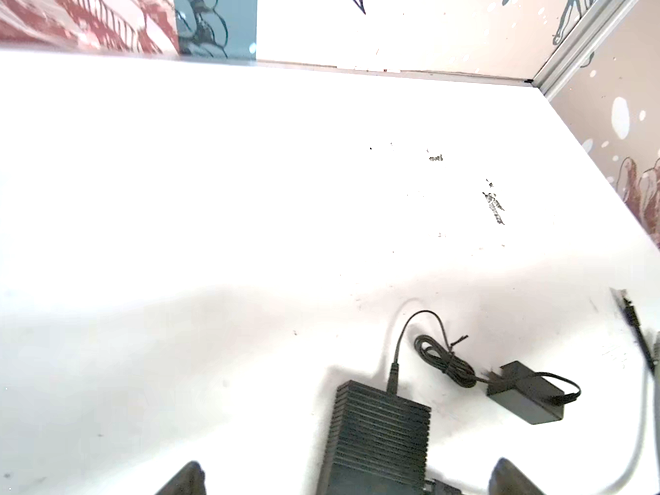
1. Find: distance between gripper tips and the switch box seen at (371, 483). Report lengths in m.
My estimate: 0.132 m.
